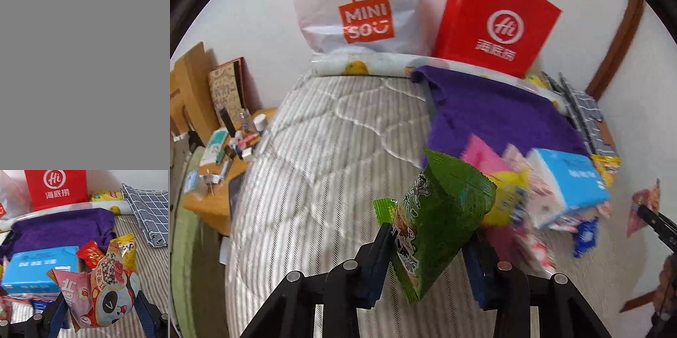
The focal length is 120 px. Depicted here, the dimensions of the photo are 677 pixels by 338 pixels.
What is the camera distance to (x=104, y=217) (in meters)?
0.363

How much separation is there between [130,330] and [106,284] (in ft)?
0.454

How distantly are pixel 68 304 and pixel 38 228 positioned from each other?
1.228 feet

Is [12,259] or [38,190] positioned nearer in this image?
[12,259]

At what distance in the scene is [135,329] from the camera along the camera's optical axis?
159mm

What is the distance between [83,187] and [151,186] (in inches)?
13.84

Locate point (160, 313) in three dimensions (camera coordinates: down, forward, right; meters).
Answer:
(0.041, 0.067, 0.052)

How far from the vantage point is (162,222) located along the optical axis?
31.3 centimetres

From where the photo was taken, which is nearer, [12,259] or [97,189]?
[12,259]

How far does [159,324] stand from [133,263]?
15.9 cm

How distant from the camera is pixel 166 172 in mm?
408

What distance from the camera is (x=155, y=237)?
0.898 feet

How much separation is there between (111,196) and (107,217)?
15.5 cm

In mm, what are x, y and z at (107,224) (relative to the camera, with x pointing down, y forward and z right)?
(-80, 320, 60)

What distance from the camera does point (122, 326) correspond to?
0.169m

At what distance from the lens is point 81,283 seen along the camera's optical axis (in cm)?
10.4

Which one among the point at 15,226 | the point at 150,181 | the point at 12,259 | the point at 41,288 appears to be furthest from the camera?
the point at 150,181

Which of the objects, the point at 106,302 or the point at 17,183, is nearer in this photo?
the point at 106,302

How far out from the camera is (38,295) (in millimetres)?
205

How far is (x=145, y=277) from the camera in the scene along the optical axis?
0.228 m

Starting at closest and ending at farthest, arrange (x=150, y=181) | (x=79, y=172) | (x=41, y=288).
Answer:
(x=41, y=288) → (x=79, y=172) → (x=150, y=181)

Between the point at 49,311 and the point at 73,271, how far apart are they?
0.115 meters

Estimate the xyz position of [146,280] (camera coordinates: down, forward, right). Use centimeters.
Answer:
(5.3, 22.4, 12.5)
